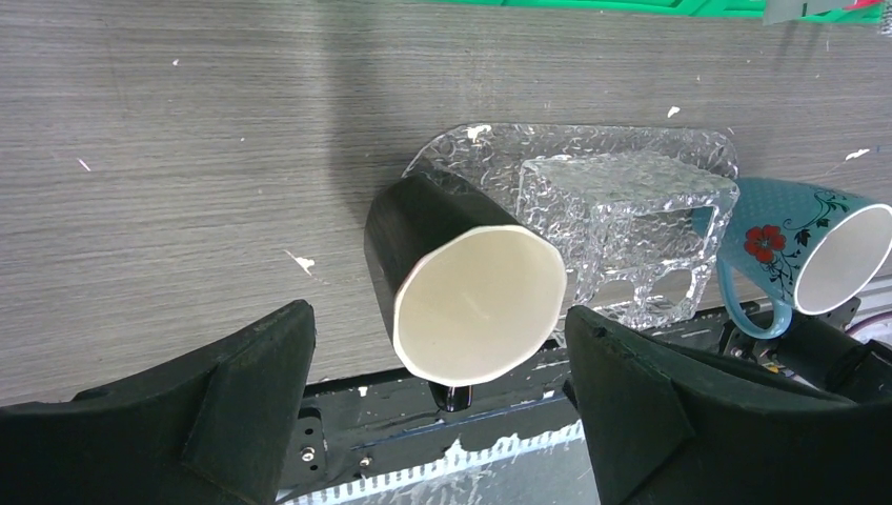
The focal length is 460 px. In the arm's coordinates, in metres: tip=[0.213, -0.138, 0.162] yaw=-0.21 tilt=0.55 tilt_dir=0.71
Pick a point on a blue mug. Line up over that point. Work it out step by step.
Blue mug: pixel (807, 242)
Where the gripper would land: (404, 259)
Error right in the image ≈ 0.257 m
Error up in the image ≈ -0.032 m (measured parallel to the ground, though from here the point appears above the landing spot)
Image right, in the arm's axes = (cos(yaw), sin(yaw)) = (cos(-0.21), sin(-0.21)) = (0.978, -0.208)
Image up, in the arm's axes = (-sin(yaw), cos(yaw)) = (0.208, 0.978)
Move = error right × image right + error up × image up = 0.257 × (0.978, -0.208) + (-0.032) × (0.208, 0.978) = (0.245, -0.085) m
Target = tip + move = (0.213, -0.138) + (0.245, -0.085) = (0.458, -0.223) m
Distance to move = √(0.245² + (-0.085)²) = 0.259 m
Lined up before the move (within 0.02 m)? 0.259 ≥ 0.02, so no
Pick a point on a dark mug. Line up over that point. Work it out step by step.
Dark mug: pixel (469, 274)
Where the gripper would land: (404, 259)
Error right in the image ≈ 0.034 m
Error up in the image ≈ -0.019 m
Image right, in the arm's axes = (cos(yaw), sin(yaw)) = (cos(-0.21), sin(-0.21)) = (0.978, -0.208)
Image up, in the arm's axes = (-sin(yaw), cos(yaw)) = (0.208, 0.978)
Move = error right × image right + error up × image up = 0.034 × (0.978, -0.208) + (-0.019) × (0.208, 0.978) = (0.029, -0.026) m
Target = tip + move = (0.213, -0.138) + (0.029, -0.026) = (0.242, -0.164) m
Distance to move = √(0.029² + (-0.026)²) = 0.039 m
Lined up before the move (within 0.02 m)? 0.039 ≥ 0.02, so no
